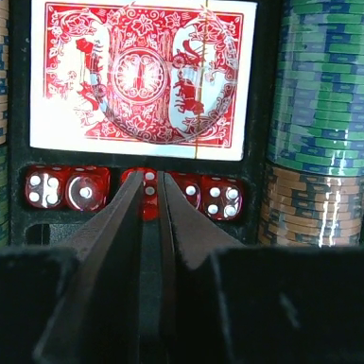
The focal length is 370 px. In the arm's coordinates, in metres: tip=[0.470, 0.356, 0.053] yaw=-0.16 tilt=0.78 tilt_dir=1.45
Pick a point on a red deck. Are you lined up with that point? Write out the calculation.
Red deck: pixel (142, 71)
Going straight down, the gripper lands at: (149, 178)
Error right in the image ≈ -0.003 m
Error up in the image ≈ 0.044 m
Image right, in the arm's axes = (cos(yaw), sin(yaw)) = (cos(-0.16), sin(-0.16)) = (0.987, -0.159)
Image up, in the arm's axes = (-sin(yaw), cos(yaw)) = (0.159, 0.987)
Move = error right × image right + error up × image up = -0.003 × (0.987, -0.159) + 0.044 × (0.159, 0.987) = (0.004, 0.044) m
Target = tip + move = (0.470, 0.356) + (0.004, 0.044) = (0.474, 0.400) m
Length of the move = √(0.004² + 0.044²) = 0.044 m
Lined up (within 0.02 m)? 0.044 ≥ 0.02, so no
